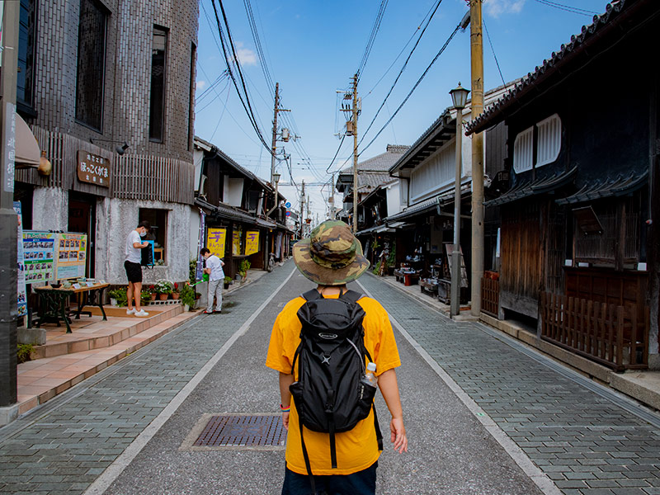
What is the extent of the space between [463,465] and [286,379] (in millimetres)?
2375

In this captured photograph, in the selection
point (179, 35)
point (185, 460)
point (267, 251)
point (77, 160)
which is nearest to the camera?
point (185, 460)

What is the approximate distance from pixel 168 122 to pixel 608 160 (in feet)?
36.2

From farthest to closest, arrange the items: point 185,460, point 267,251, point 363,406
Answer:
point 267,251
point 185,460
point 363,406

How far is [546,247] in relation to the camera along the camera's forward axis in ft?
25.9

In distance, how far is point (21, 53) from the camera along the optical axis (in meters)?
8.55

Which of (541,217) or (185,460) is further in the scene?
(541,217)

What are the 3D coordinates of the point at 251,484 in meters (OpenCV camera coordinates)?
(-0.64, 1.92, 3.32)

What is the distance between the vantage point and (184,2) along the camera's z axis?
12367 millimetres

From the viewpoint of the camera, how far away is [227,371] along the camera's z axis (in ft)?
21.0

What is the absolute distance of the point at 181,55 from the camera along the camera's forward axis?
40.7ft

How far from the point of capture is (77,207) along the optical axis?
10.8 meters

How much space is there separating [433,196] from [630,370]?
47.6ft

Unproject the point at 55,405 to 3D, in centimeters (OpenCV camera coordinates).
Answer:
(-332, 191, 495)

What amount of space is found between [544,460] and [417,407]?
5.03 feet

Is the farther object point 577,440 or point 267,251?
point 267,251

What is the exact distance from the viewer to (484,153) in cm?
1421

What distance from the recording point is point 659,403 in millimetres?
4859

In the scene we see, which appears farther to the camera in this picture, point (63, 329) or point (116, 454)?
point (63, 329)

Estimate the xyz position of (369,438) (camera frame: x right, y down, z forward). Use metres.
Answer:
(0.20, 0.97, 2.08)

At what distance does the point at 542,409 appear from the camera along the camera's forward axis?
16.3ft

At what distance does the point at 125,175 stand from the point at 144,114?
72.2 inches

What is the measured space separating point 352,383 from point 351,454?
1.27 feet
